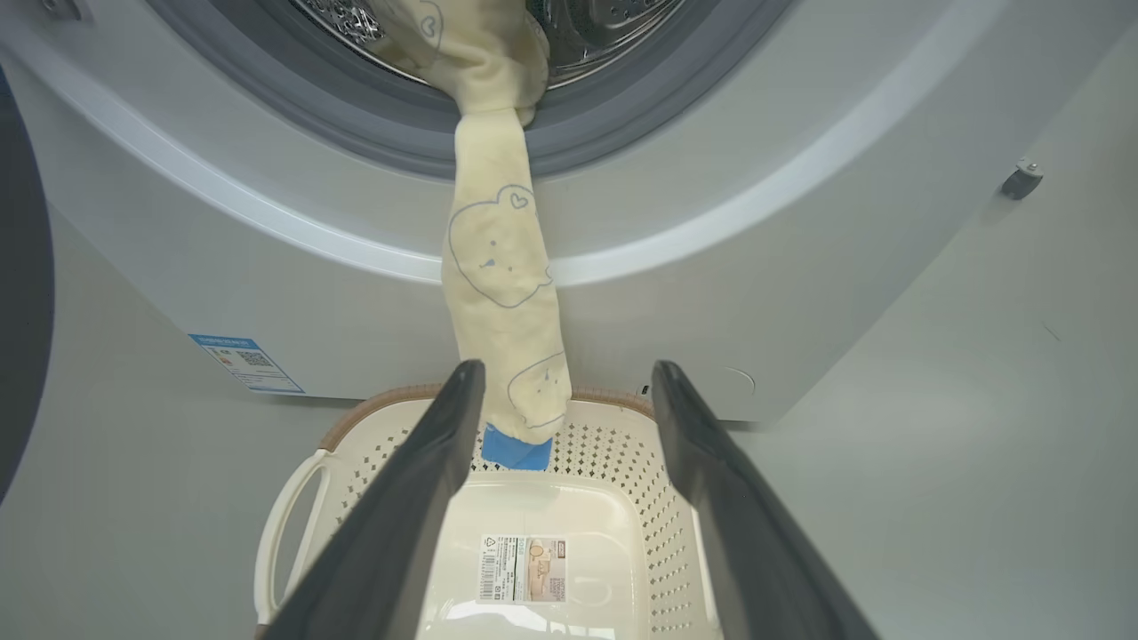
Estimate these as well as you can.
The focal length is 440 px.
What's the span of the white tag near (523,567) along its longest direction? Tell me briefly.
close to 7.7 cm
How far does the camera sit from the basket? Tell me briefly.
Its depth is about 42.7 cm.
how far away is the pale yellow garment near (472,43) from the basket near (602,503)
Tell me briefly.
approx 39.6 cm
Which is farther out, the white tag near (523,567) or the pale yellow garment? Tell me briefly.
The farther one is the white tag.
